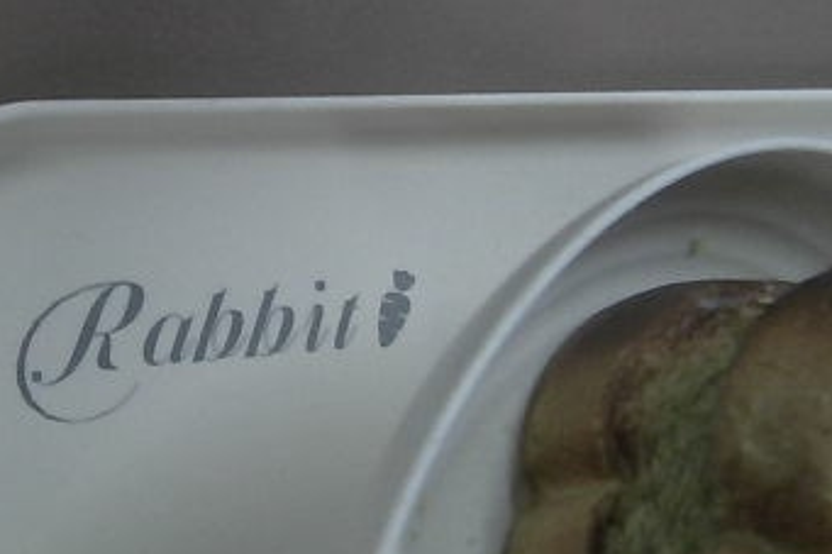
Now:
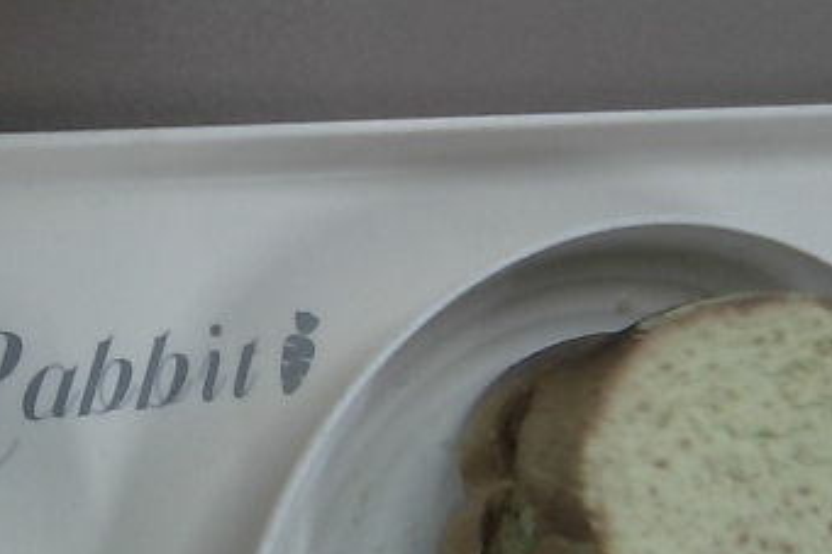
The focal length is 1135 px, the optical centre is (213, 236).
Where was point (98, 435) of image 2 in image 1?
[211, 380]
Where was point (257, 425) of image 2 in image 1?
[356, 375]
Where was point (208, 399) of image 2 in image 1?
[311, 350]
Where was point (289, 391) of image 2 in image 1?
[385, 344]
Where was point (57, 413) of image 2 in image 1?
[174, 359]
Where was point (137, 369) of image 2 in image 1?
[248, 320]
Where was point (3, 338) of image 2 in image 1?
[127, 288]
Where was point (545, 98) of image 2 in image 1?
[632, 71]
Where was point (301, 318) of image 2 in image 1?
[399, 276]
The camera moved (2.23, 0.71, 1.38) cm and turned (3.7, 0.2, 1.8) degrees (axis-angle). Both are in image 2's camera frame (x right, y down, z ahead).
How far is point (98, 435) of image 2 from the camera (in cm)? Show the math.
Same point in image 1: (211, 380)
Lens distortion: small
With the camera's turn undone = (211, 380) rotated by (-3.7, -0.2, -1.8) degrees = (213, 455)
Parallax in x = 213 − 98 = 115 px
Pixels from centre = 213 − 213 = 0 px
Depth = (focal length × move right − pixels from centre × move ahead) / parallax = (1135 × 2.23 − 0 × 1.38) / 115 = (2531.05 − 0) / 115 = 2531.05 / 115 = 22.0 cm
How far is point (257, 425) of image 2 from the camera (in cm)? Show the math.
Same point in image 1: (356, 375)
Lens distortion: small
With the camera's turn undone = (356, 375) rotated by (-3.7, -0.2, -1.8) degrees = (359, 445)
Parallax in x = 359 − 257 = 102 px
Pixels from centre = 359 − 213 = 146 px
Depth = (focal length × move right − pixels from centre × move ahead) / parallax = (1135 × 2.23 − 146 × 1.38) / 102 = (2531.05 − 201.48) / 102 = 2329.57 / 102 = 22.8 cm
